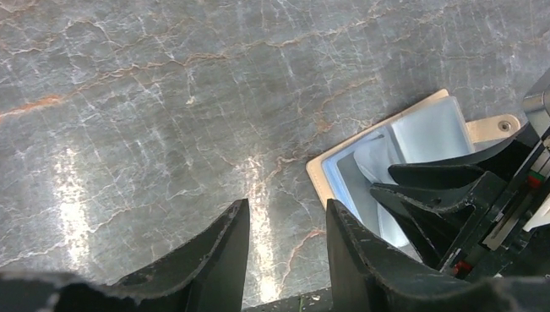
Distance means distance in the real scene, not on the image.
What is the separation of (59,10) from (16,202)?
12.2 centimetres

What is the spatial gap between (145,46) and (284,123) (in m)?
0.112

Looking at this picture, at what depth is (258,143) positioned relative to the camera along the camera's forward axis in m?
0.281

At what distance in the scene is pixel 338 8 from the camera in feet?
0.991

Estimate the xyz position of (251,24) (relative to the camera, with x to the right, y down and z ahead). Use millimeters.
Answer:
(-17, -99, 277)

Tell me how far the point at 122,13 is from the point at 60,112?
0.250 feet

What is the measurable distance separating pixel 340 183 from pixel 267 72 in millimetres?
106

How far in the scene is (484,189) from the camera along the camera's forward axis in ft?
0.576

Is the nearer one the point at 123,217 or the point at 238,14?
the point at 123,217

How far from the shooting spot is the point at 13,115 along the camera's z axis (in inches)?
9.00

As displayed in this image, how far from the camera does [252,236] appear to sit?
0.918 feet

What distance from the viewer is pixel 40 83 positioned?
233mm

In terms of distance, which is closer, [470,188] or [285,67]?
[470,188]

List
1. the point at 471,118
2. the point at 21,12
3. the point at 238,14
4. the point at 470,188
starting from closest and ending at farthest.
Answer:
the point at 470,188 → the point at 21,12 → the point at 238,14 → the point at 471,118

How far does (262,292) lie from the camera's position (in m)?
0.283

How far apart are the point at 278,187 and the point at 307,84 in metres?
0.085

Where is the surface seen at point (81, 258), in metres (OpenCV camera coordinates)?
(-0.125, 0.067, 0.241)

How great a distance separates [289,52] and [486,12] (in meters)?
0.223

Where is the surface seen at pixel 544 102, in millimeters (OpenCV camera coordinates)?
(106, -21, 139)

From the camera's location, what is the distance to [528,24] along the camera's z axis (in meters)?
0.379

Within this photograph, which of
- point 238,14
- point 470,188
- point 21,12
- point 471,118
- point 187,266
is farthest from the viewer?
point 471,118

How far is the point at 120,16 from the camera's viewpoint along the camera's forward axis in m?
0.247

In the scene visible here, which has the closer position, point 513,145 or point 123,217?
point 513,145
